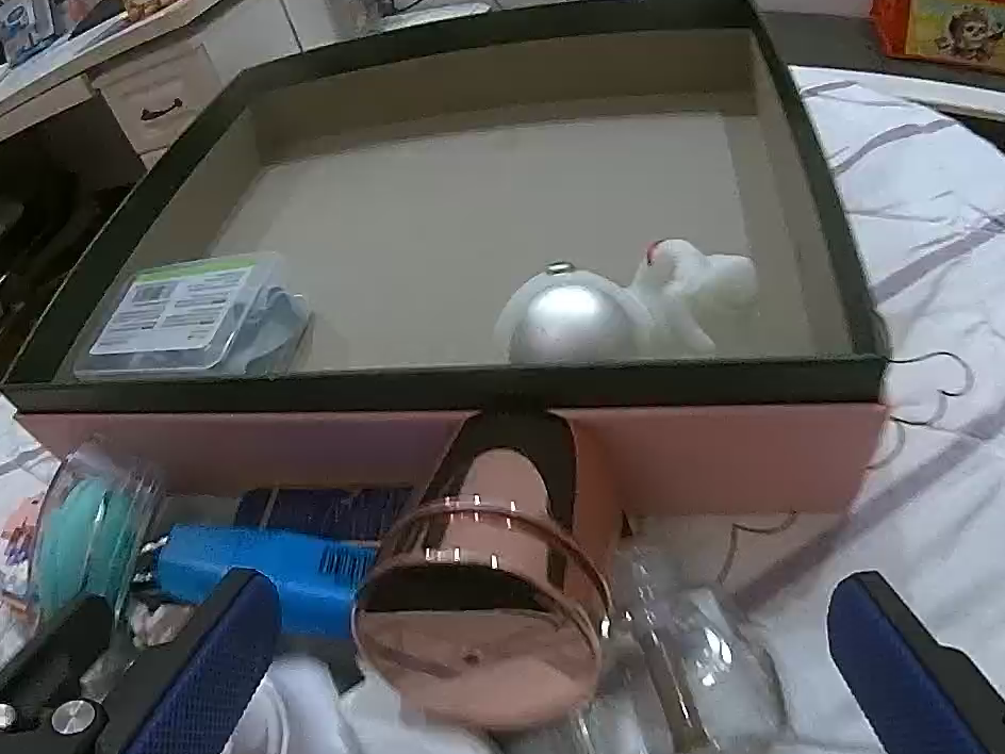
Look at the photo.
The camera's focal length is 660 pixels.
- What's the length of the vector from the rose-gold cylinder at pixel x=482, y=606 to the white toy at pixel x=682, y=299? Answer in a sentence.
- It comes to 3.4 in.
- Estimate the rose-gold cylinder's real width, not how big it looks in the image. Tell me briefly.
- Approximately 1.5 in.
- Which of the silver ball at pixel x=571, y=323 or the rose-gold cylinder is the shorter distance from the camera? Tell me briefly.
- the rose-gold cylinder
